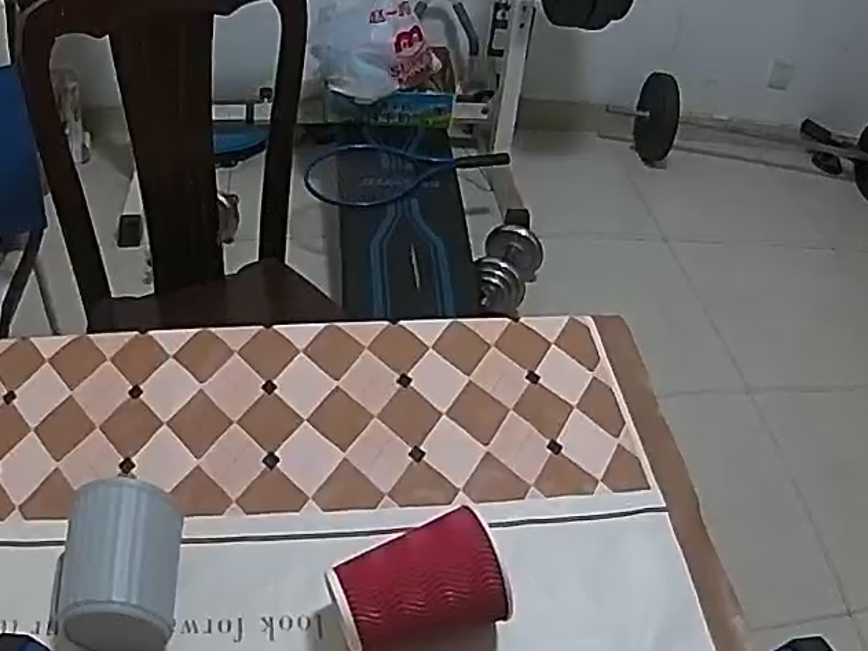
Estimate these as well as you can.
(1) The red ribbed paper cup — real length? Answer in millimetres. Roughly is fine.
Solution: ~110 millimeters
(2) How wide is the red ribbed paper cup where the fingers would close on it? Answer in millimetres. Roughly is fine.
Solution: ~71 millimeters
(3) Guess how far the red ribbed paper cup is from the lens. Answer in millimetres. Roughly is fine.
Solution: ~544 millimeters
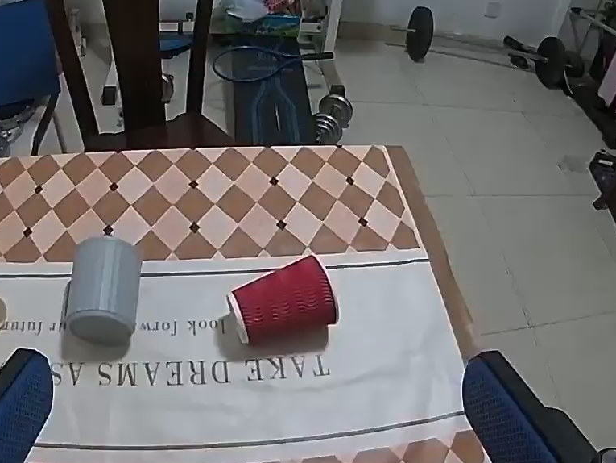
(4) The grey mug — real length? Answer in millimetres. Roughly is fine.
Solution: ~124 millimeters
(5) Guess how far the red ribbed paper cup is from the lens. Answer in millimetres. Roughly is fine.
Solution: ~535 millimeters
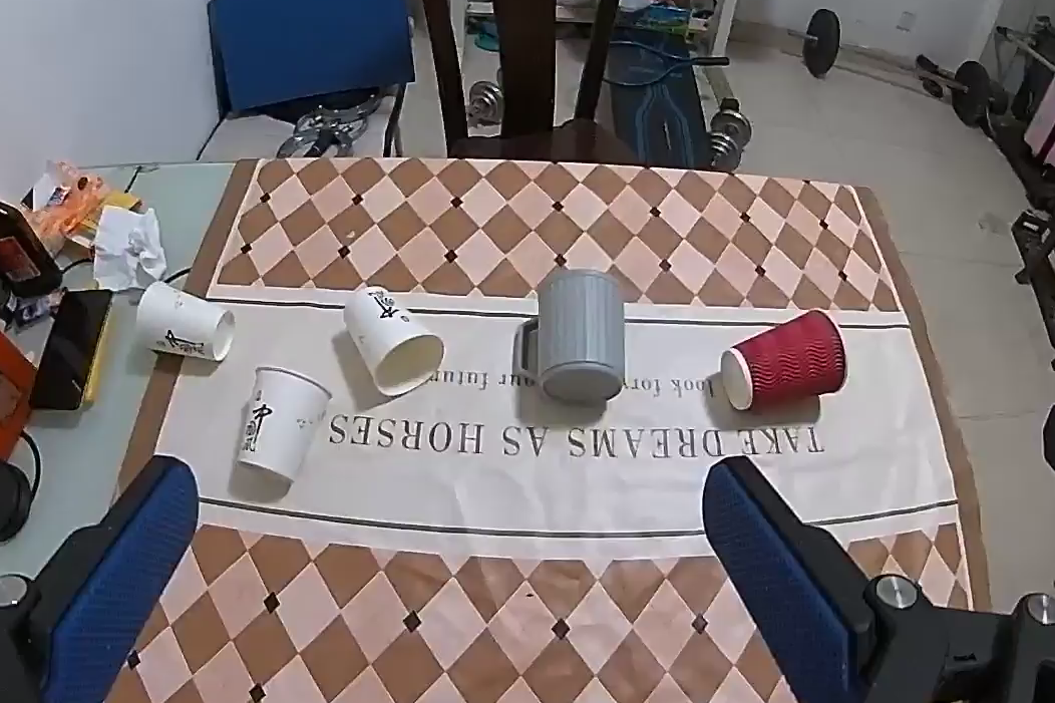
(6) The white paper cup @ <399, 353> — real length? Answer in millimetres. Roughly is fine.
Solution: ~106 millimeters
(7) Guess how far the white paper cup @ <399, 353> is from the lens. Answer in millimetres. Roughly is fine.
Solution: ~556 millimeters
